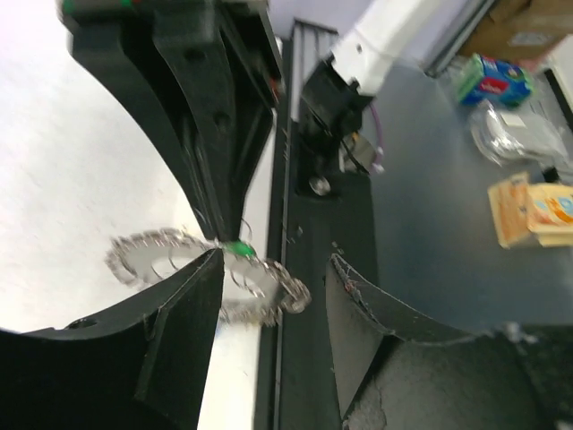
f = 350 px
shallower of the spot at (194, 93) and the spot at (431, 303) - The spot at (194, 93)
the spot at (186, 407) / the spot at (554, 233) distance - 60.5 cm
lens-to-spot at (186, 407) distance - 10.0 cm
depth reading for the spot at (554, 233) - 52.1 cm
depth of the spot at (487, 297) - 51.6 cm
the spot at (368, 134) distance to camera - 60.8 cm
range the spot at (368, 134) to the spot at (413, 71) - 23.0 cm
